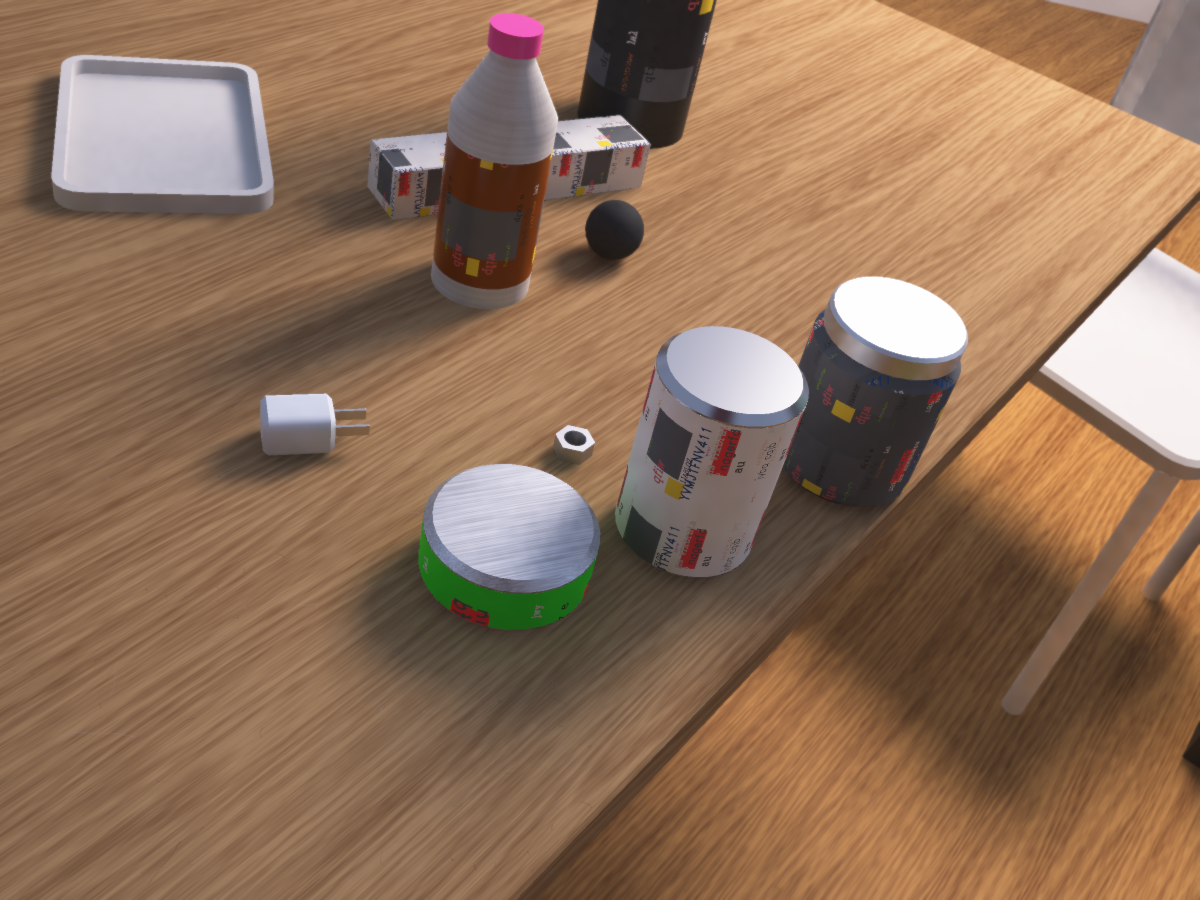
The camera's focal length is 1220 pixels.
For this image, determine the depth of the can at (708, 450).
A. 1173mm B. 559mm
B
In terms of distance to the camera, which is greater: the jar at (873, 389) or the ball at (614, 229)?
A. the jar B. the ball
B
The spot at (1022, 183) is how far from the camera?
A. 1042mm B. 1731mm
A
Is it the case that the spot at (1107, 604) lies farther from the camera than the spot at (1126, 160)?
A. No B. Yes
B
